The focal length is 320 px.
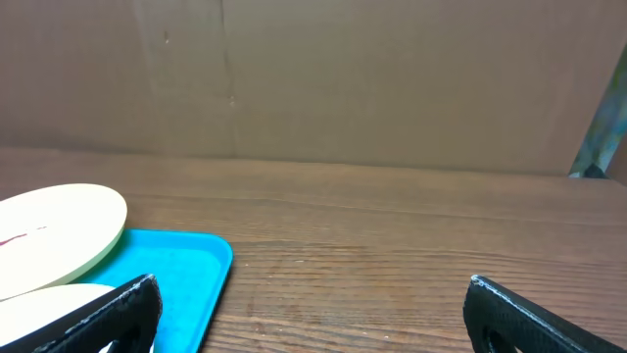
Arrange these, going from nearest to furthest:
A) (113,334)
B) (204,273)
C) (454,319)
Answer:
(113,334) → (454,319) → (204,273)

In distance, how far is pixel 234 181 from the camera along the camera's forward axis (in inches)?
21.61

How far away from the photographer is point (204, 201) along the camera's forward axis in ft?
1.59

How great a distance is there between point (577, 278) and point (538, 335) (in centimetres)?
39.5

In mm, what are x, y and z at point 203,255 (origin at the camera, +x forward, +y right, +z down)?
(373, -126, 94)

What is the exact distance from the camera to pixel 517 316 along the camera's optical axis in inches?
2.79

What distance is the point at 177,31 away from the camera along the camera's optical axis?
53.1 cm

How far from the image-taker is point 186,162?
617mm

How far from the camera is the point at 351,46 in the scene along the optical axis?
51.5 cm

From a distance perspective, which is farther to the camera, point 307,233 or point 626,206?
point 626,206

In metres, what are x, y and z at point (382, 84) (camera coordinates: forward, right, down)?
(0.540, 0.122, -0.154)

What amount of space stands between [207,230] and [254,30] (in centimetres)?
32.8

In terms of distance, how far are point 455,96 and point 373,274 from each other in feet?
1.15

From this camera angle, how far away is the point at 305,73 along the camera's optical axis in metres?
0.54

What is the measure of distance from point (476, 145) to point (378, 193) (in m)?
0.21

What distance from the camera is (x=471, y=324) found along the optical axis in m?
0.09

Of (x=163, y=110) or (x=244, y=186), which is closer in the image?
(x=244, y=186)
